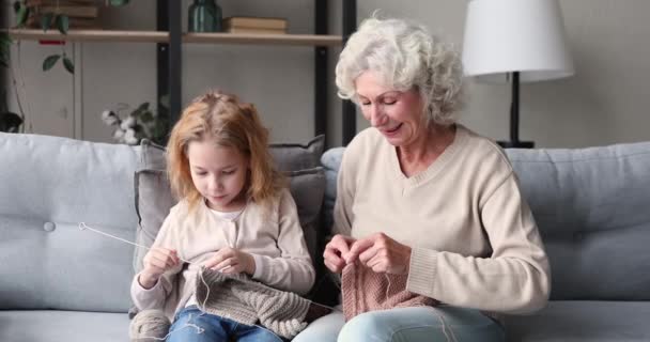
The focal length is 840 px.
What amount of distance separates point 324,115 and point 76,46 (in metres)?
1.11

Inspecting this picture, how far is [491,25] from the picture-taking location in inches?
125

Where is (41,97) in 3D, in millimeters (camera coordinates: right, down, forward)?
(-1194, -308, 3533)

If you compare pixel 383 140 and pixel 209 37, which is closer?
pixel 383 140

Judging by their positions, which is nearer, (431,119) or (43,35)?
(431,119)

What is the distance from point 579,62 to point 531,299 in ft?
8.05

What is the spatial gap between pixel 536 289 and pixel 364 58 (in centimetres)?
59

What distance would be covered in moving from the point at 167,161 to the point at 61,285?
16.2 inches

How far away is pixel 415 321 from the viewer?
1.58 m

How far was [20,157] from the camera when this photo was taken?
2.09 metres

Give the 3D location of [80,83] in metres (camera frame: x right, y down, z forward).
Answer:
(-1.04, -0.37, 3.58)

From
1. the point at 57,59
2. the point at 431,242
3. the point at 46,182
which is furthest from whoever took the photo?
the point at 57,59

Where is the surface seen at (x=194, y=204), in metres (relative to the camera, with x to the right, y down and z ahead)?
(-0.30, 0.08, 1.90)

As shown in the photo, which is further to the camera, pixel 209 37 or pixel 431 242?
pixel 209 37

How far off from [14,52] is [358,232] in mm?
2218

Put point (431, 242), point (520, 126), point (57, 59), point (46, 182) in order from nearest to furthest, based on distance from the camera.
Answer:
point (431, 242), point (46, 182), point (57, 59), point (520, 126)

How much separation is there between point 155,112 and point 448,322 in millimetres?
2269

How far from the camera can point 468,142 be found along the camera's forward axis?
179cm

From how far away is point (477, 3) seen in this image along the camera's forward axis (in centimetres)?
325

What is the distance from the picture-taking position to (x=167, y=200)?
6.41 feet

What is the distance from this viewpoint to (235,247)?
1.88 m

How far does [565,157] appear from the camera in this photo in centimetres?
218

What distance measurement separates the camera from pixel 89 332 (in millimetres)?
1867
